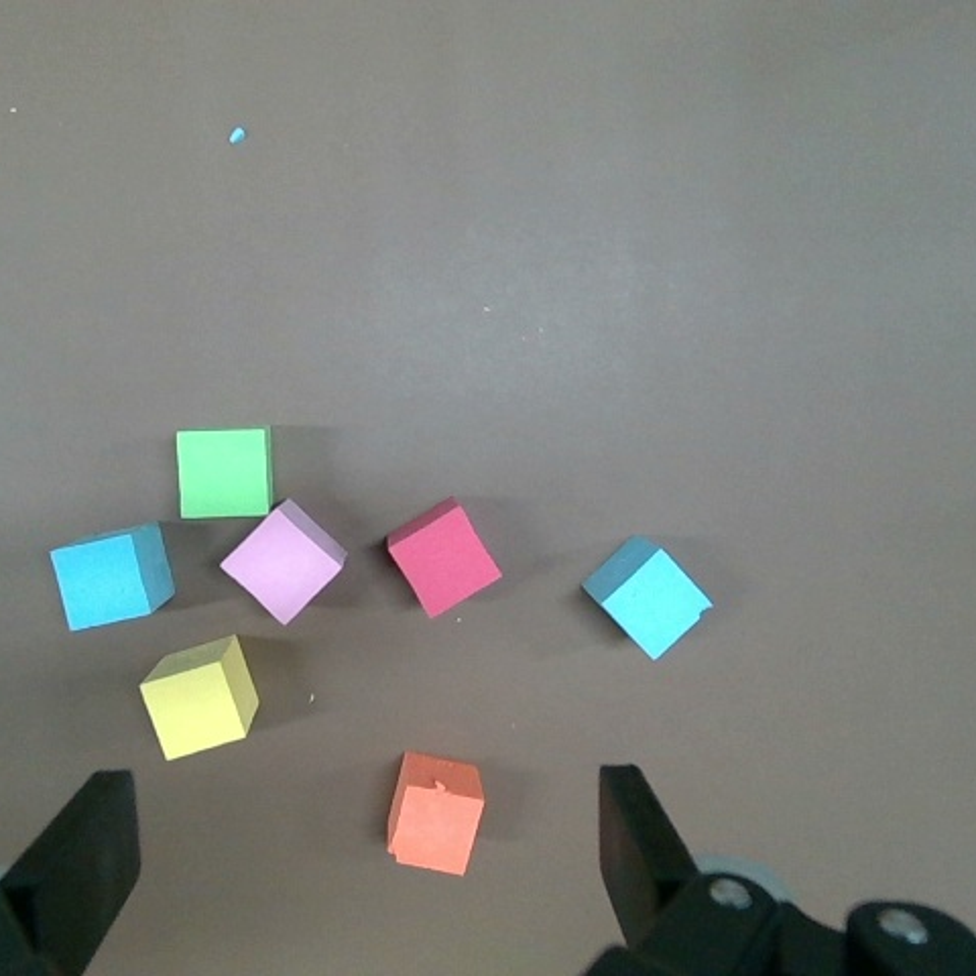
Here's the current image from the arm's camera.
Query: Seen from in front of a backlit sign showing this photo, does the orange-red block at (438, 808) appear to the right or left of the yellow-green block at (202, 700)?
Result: right
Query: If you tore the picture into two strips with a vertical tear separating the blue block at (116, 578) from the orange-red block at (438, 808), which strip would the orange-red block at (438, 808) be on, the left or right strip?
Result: right
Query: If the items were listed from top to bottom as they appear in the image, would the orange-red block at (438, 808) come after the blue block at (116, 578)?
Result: yes
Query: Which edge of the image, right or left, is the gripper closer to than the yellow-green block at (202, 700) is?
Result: right
